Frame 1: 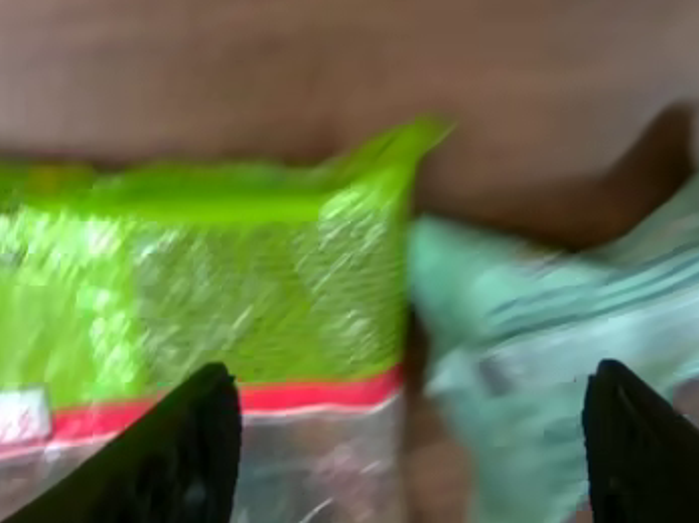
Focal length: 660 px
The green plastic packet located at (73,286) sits 80 mm from the gripper's fingertips.
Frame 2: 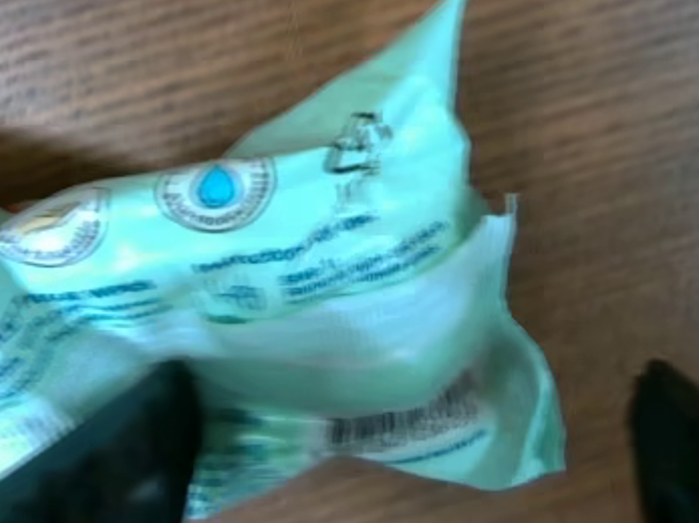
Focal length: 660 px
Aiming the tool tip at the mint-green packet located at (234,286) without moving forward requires 22 mm to the left and 22 mm up.
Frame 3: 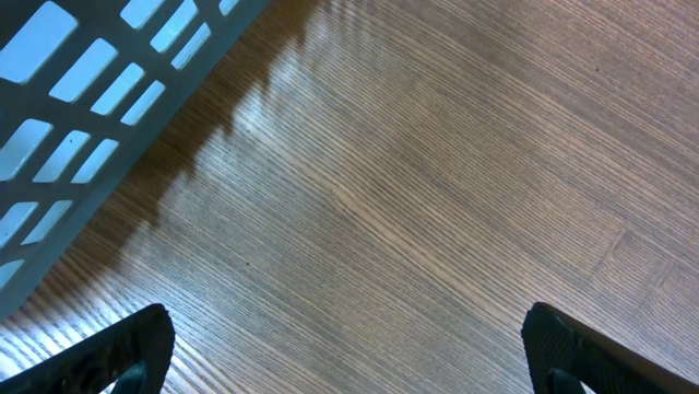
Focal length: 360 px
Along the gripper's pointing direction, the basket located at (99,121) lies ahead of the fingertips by 80 mm.
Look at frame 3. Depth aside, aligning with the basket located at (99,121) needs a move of 109 mm to the left and 35 mm up.
